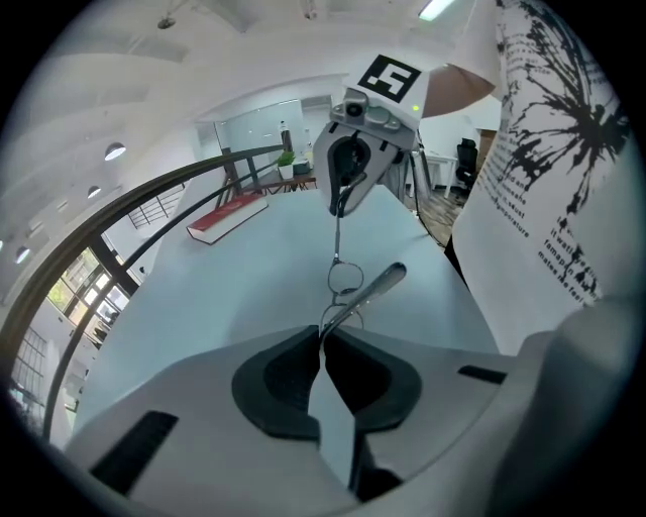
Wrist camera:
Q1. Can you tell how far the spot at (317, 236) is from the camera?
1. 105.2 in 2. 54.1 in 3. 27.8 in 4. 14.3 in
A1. 4

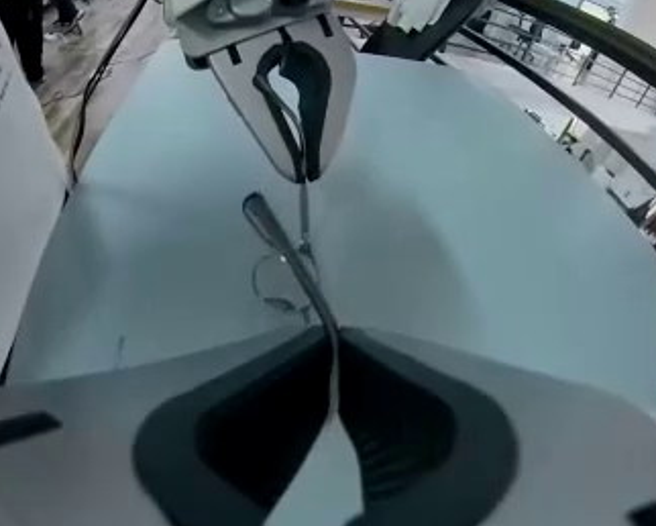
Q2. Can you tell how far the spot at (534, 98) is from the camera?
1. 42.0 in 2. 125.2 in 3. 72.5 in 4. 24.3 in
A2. 2

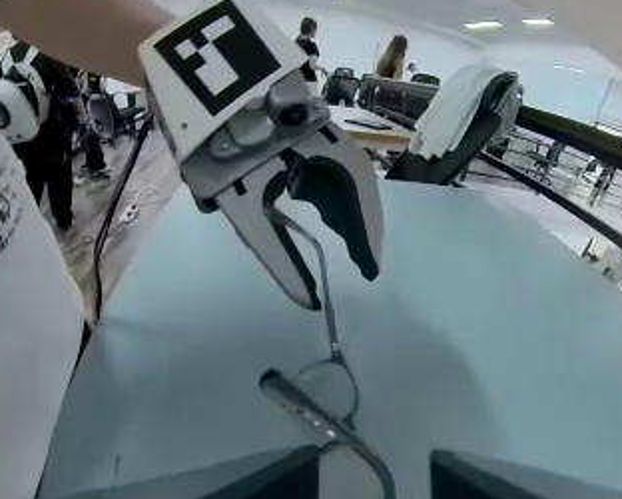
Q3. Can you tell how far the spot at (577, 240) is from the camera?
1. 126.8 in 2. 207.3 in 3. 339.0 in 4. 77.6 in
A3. 1

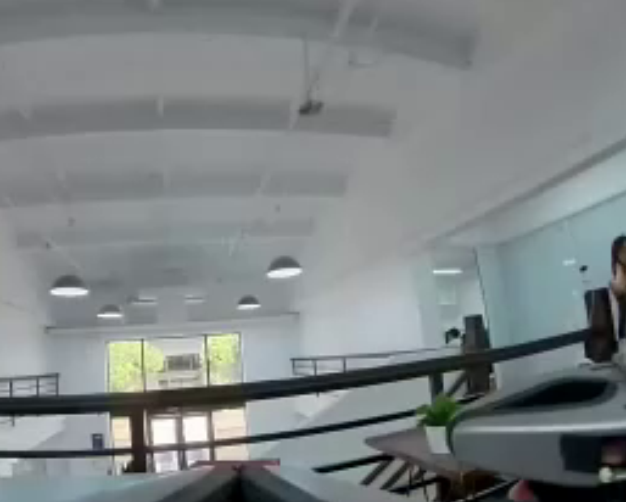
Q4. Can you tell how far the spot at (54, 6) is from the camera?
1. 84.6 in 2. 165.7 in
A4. 1

